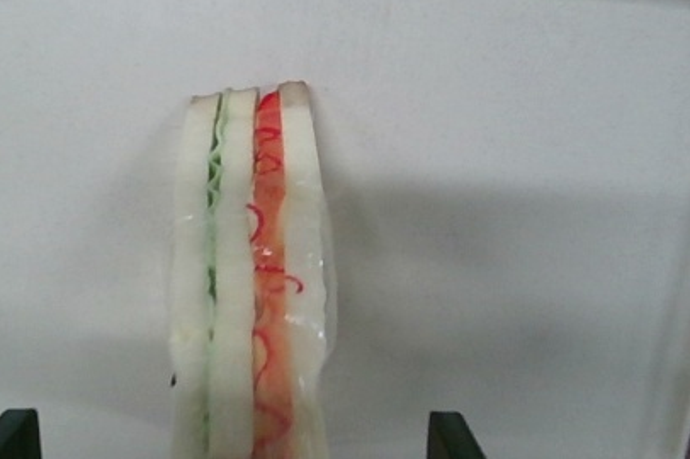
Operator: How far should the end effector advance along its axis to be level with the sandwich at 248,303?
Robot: 1.6 inches
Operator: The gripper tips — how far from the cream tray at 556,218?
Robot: 6.6 inches
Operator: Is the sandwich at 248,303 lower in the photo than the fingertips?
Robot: no
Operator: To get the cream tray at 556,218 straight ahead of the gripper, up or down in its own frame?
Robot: up
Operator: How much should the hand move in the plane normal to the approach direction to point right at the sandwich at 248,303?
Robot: 0.0 inches right, then 0.7 inches up
